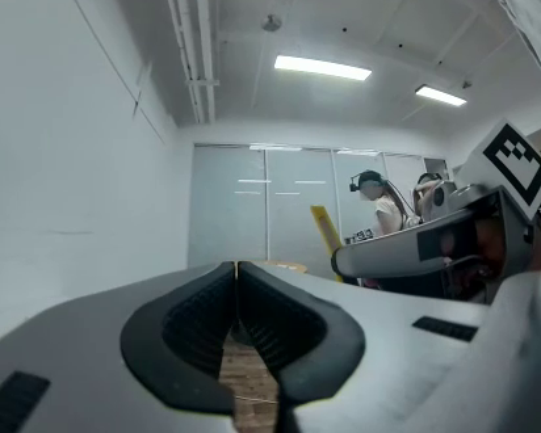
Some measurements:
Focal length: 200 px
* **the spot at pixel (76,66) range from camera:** 1.6 feet.
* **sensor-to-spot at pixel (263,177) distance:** 8.8 feet.
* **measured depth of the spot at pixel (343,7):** 5.2 feet.
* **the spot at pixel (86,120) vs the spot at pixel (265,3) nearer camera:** The spot at pixel (86,120).
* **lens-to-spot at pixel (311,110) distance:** 9.5 feet.
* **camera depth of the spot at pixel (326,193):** 9.3 feet.
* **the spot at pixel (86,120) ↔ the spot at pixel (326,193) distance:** 9.2 feet.
